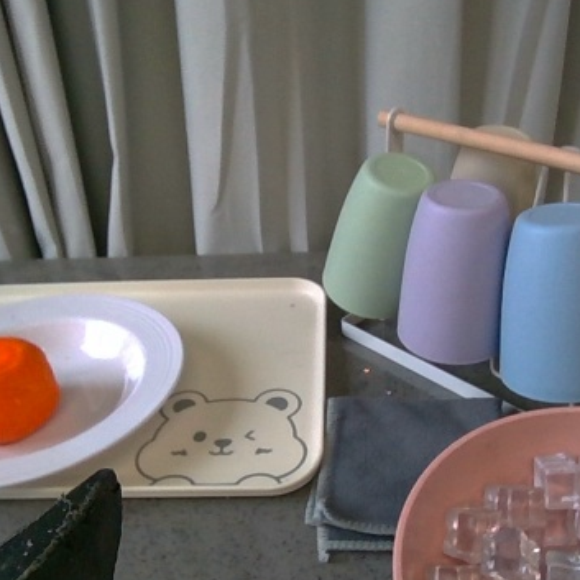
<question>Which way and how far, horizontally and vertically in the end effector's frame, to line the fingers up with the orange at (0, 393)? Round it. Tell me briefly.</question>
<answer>Move 9in left and 7in down.</answer>
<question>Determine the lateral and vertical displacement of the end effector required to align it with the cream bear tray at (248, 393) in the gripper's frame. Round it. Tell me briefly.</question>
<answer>Move the gripper 3in left and 8in down.</answer>
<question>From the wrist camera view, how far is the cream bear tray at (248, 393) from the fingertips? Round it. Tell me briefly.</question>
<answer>16in away.</answer>
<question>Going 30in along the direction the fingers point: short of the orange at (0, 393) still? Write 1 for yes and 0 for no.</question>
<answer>0</answer>
